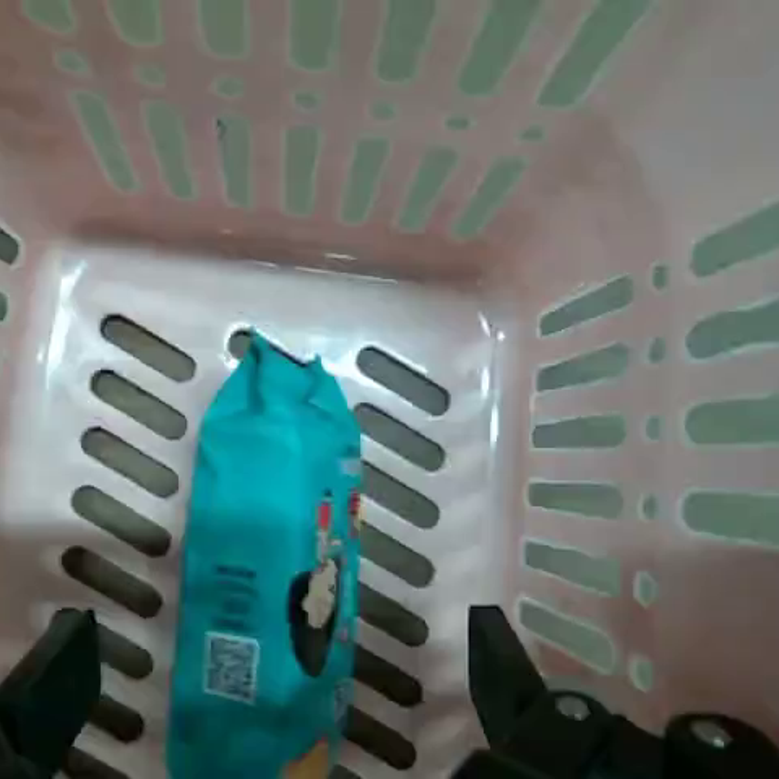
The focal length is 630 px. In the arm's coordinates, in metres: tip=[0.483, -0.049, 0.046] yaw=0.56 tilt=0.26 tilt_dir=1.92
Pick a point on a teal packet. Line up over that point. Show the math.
Teal packet: pixel (265, 570)
Spot straight below the gripper: (289, 612)
Offset right in the picture ≈ -0.005 m
Offset up in the picture ≈ 0.013 m
Picture right, in the arm's axes = (cos(yaw), sin(yaw)) = (cos(0.56), sin(0.56)) = (0.847, 0.531)
Picture up, in the arm's axes = (-sin(yaw), cos(yaw)) = (-0.531, 0.847)
Move = offset right · picture right + offset up · picture up = -0.005 · (0.847, 0.531) + 0.013 · (-0.531, 0.847) = (-0.011, 0.008) m
Target = tip + move = (0.483, -0.049) + (-0.011, 0.008) = (0.472, -0.041) m
Length of the move = √((-0.011)² + 0.008²) = 0.014 m
Lined up before the move (within 0.02 m)? 0.014 < 0.02, so yes
